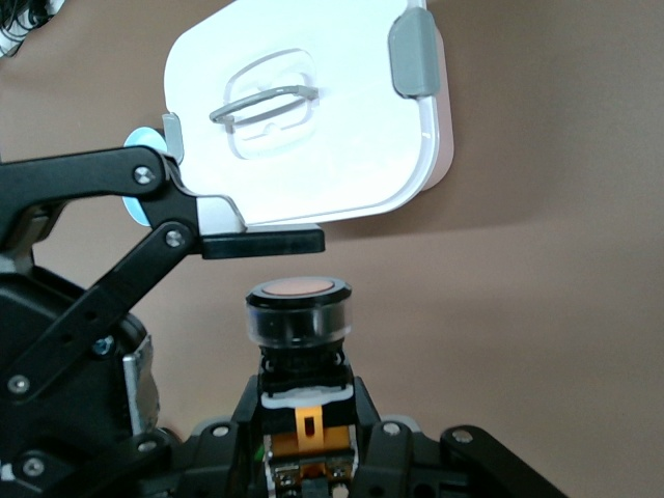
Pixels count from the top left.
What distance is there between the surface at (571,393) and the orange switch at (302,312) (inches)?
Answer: 16.3 in
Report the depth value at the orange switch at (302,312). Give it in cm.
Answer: 11.9 cm
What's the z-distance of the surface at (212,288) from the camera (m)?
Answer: 0.712 m
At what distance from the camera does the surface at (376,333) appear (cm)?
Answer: 53.9 cm
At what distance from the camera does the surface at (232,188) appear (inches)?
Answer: 17.3 in
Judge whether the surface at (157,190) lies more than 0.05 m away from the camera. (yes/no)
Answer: yes
